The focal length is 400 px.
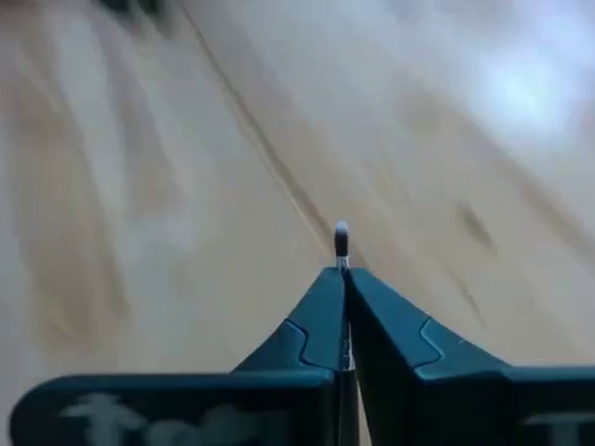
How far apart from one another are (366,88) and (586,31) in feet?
0.52

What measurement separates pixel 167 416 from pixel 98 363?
16.4cm

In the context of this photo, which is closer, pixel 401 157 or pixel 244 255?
pixel 244 255

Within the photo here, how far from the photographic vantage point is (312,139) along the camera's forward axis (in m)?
0.23

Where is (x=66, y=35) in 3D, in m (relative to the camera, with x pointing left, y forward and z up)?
(0.162, 0.285, 0.131)

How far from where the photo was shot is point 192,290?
18.9 cm

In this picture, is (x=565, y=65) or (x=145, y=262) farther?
(x=565, y=65)

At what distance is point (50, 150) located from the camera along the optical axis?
23.5 centimetres

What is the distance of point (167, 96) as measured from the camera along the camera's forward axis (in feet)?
0.82

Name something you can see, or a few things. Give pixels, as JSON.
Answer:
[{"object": "slim makeup brush", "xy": [341, 242]}]

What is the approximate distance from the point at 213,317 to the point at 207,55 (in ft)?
0.57

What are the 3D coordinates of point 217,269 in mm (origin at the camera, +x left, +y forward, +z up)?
(38, 193, -22)

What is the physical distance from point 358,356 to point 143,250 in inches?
5.59

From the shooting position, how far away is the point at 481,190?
204mm

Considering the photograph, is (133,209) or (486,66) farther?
(486,66)

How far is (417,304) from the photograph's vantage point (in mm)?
177

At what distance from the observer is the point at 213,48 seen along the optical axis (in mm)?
268

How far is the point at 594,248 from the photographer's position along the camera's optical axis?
0.18 meters
